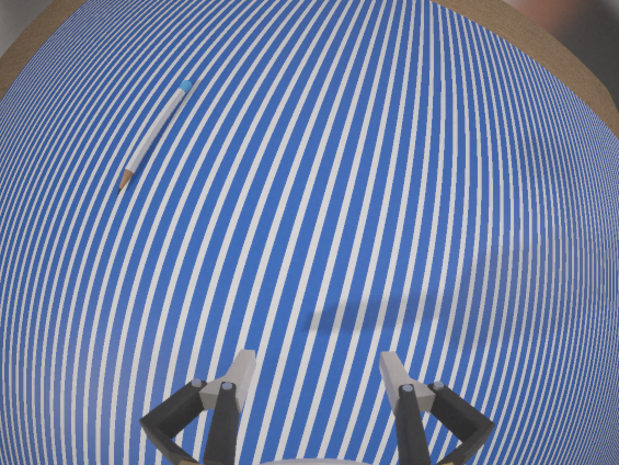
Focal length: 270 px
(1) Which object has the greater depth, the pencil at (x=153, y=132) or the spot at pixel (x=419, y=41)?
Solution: the spot at pixel (x=419, y=41)
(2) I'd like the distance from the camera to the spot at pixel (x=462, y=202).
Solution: 21.1 centimetres
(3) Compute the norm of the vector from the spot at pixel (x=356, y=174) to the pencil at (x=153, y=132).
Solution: 17.2 centimetres
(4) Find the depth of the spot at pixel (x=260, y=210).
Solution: 19.3 centimetres
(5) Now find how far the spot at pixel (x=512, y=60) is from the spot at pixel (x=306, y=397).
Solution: 52.8 centimetres
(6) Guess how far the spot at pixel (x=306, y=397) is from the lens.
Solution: 16.2 centimetres
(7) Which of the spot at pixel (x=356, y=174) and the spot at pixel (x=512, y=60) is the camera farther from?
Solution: the spot at pixel (x=512, y=60)
